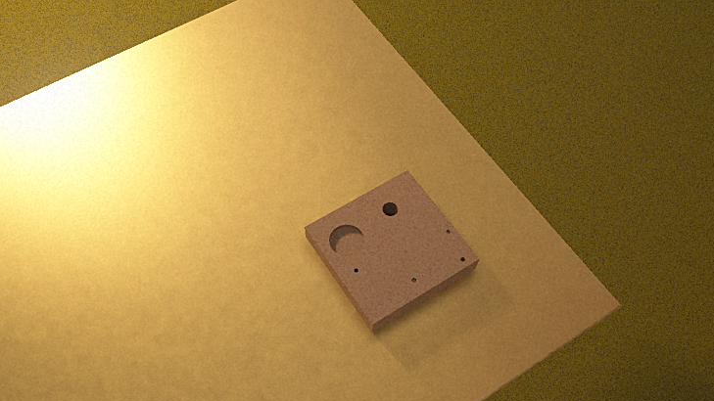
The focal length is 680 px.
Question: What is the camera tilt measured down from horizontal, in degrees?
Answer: 60 degrees

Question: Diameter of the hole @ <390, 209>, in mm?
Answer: 22 millimeters

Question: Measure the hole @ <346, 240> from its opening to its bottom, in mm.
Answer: 7 millimeters

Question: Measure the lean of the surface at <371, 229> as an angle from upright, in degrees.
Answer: 90 degrees

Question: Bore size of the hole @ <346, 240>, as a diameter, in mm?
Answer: 48 millimeters

